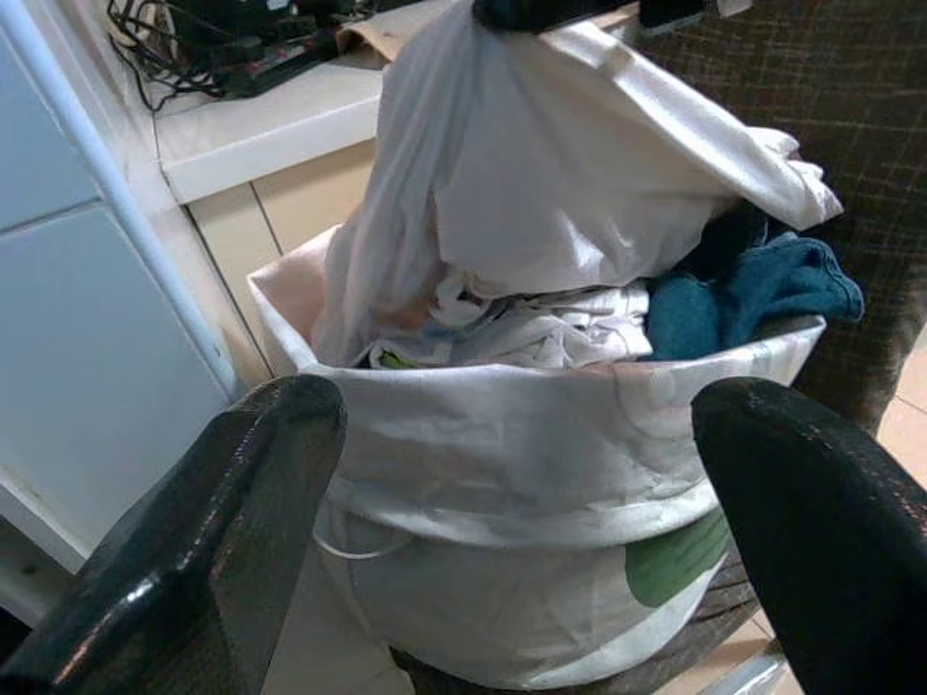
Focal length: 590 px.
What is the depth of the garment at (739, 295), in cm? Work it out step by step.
True size ≈ 12.4 cm
Edges: (648, 317), (842, 272)
Size in pixels = √((842 − 648)² + (317 − 272)²) = 199 px
Distance = focal length × true size / size in pixels = 590 × 12.4 / 199 = 36.8 cm
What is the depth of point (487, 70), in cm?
29.8
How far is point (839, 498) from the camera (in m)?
0.067
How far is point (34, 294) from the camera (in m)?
0.276
